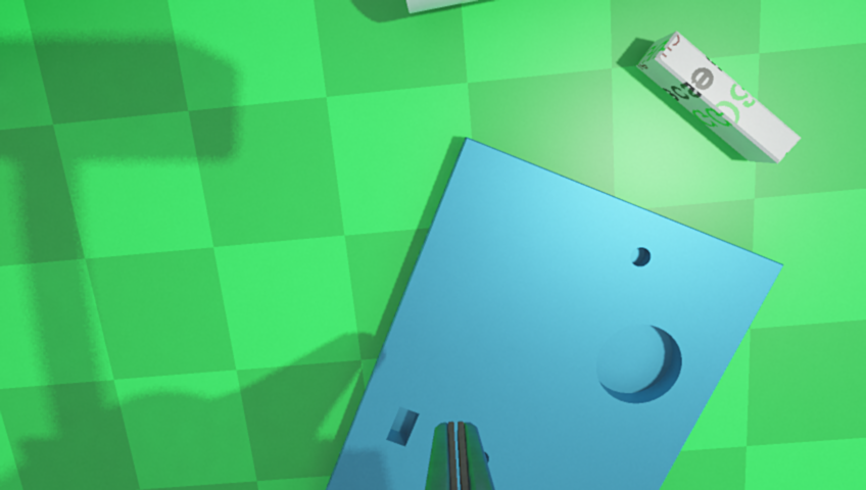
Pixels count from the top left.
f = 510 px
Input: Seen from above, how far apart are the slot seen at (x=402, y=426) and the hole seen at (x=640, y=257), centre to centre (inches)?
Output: 4.0 inches
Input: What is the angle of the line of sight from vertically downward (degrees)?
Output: 12 degrees
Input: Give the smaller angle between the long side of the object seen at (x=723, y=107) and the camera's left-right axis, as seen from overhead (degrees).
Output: 37 degrees
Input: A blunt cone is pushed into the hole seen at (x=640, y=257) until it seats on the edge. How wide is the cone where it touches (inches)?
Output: 0.3 inches
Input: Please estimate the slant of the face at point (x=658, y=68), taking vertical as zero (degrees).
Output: 1 degree
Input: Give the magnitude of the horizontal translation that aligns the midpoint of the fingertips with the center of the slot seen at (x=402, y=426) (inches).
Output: 1.5 inches
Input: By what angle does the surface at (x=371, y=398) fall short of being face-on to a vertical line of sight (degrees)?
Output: 0 degrees
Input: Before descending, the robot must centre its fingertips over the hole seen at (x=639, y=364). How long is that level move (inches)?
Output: 2.6 inches
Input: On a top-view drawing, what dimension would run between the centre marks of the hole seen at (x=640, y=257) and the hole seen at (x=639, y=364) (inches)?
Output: 1.5 inches
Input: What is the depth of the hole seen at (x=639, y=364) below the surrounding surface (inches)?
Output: 0.3 inches
